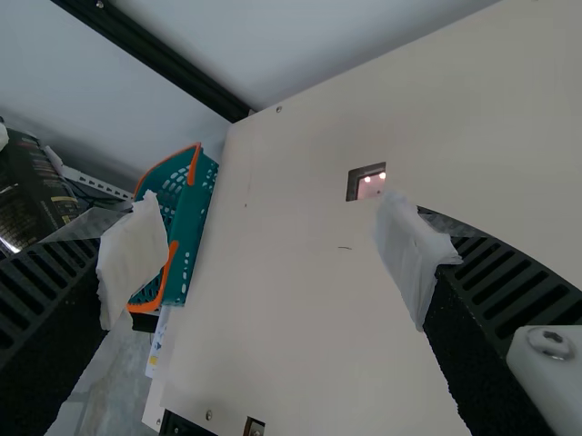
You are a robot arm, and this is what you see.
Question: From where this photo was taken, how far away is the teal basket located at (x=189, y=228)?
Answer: The teal basket located at (x=189, y=228) lies at roughly 73.1 cm from the camera.

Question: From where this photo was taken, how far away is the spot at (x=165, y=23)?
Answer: The spot at (x=165, y=23) lies at roughly 63.4 cm from the camera.

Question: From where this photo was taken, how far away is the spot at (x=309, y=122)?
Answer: The spot at (x=309, y=122) lies at roughly 62.1 cm from the camera.

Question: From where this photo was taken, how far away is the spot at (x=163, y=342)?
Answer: The spot at (x=163, y=342) lies at roughly 73.2 cm from the camera.

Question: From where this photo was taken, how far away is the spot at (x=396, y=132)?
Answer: The spot at (x=396, y=132) lies at roughly 48.8 cm from the camera.

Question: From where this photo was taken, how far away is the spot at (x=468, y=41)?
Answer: The spot at (x=468, y=41) lies at roughly 45.5 cm from the camera.

